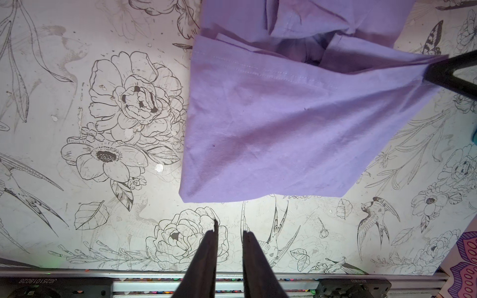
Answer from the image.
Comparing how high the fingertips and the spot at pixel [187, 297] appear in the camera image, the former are higher.
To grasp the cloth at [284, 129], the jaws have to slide right.
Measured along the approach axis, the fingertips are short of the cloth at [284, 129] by 0.128 m.
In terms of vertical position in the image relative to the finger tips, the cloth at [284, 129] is further up.
